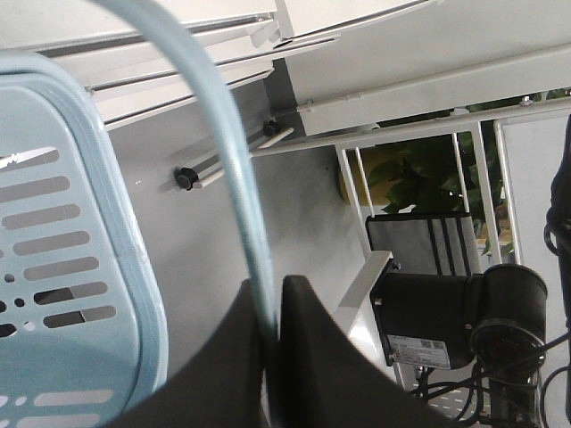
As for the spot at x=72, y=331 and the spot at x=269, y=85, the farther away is the spot at x=269, y=85.
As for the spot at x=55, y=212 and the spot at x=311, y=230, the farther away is the spot at x=311, y=230.
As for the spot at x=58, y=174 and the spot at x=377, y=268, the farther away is the spot at x=377, y=268.
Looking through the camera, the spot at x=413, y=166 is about 169cm away.
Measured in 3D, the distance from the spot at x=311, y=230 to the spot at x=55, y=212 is 170cm.
